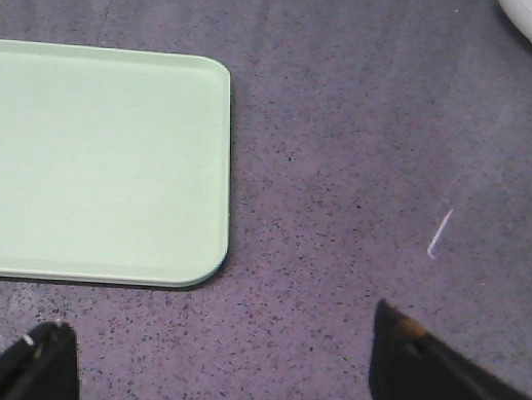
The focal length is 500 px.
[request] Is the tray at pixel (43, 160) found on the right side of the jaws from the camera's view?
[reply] nope
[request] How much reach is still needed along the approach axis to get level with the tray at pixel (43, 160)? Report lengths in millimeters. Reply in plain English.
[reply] To be level with the tray at pixel (43, 160), the gripper must still advance 282 mm.
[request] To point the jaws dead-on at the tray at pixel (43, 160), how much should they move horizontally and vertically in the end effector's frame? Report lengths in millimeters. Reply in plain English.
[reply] Aligning the claw with the tray at pixel (43, 160) in the gripper's own frame takes 134 mm to the left and 26 mm down.
